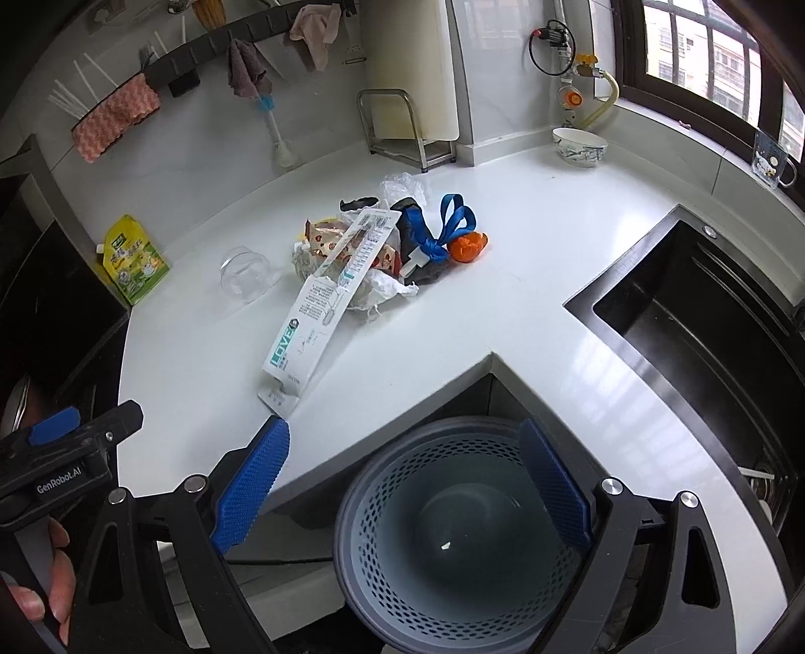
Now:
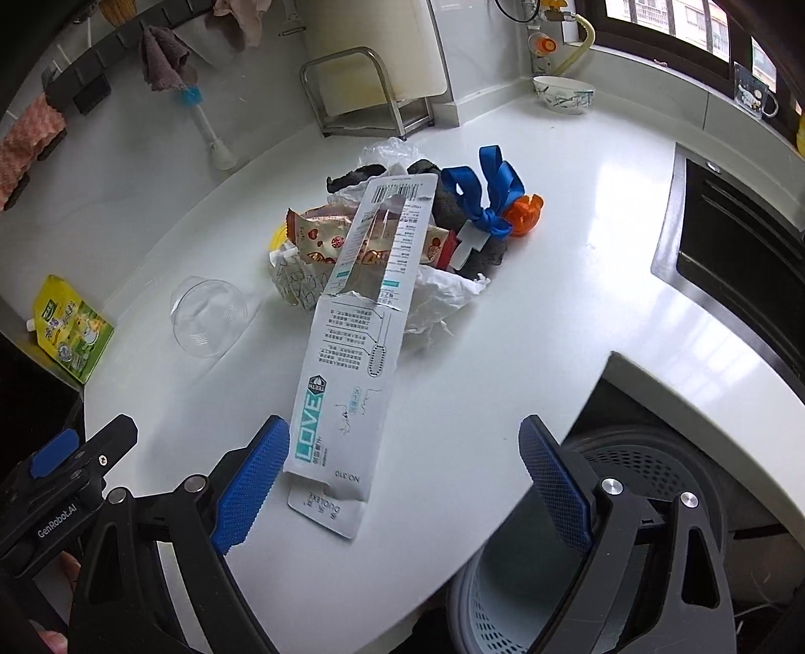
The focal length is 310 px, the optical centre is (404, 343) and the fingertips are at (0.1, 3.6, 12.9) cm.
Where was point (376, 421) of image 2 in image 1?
[318, 350]
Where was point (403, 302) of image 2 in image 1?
[352, 288]
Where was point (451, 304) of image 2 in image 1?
[383, 296]
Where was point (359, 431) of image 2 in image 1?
[307, 354]
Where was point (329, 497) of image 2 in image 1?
[281, 392]
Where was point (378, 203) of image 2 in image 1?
[360, 226]
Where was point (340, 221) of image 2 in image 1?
[337, 233]
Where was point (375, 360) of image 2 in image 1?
[327, 317]
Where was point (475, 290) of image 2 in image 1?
[400, 290]
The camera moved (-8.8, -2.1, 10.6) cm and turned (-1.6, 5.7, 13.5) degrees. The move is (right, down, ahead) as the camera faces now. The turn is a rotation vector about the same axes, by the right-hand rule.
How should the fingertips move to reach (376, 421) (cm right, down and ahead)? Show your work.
Same point in image 1: (318, 350)
Lens distortion: small
Corrected for the turn = (318, 350) rotated by (1.6, -5.7, -13.5) degrees = (287, 366)
Parallax in x = 287 - 376 = -89 px
Pixels from centre = 287 - 404 = -117 px
Depth = (focal length * move right - pixels from centre * move ahead) / parallax = (310 * (-8.8) - (-117) * 10.6) / (-89) = (-2728 - (-1240.2)) / (-89) = -1487.8 / (-89) = 16.7 cm
Right of the camera ~ -1.6 cm
Down from the camera ~ 4.4 cm
From the fingertips = (right, down, depth) - fingertips = (-1.6, 4.4, 16.7) - (0.1, 3.6, 12.9) = (-1.7, 0.8, 3.8) cm
If I closed now, would that point be between the fingertips? no
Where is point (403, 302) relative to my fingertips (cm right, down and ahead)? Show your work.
Same point in image 1: (352, 288)
Lens distortion: small
Corrected for the turn = (352, 288) rotated by (1.6, -5.7, -13.5) degrees = (307, 295)
Parallax in x = 307 - 403 = -96 px
Pixels from centre = 307 - 404 = -97 px
Depth = (focal length * move right - pixels from centre * move ahead) / parallax = (310 * (-8.8) - (-97) * 10.6) / (-96) = (-2728 - (-1028.2)) / (-96) = -1699.8 / (-96) = 17.7 cm
Right of the camera = (x - centre x) * depth / focal length = (403 - 404) * 17.7 / 310 = -0.1 cm
Down from the camera = (y - centre y) * depth / focal length = (302 - 343) * 17.7 / 310 = -2.3 cm
From the fingertips = (right, down, depth) - fingertips = (-0.1, -2.3, 17.7) - (0.1, 3.6, 12.9) = (-0.2, -5.9, 4.8) cm
If I closed now, would that point be between the fingertips? no
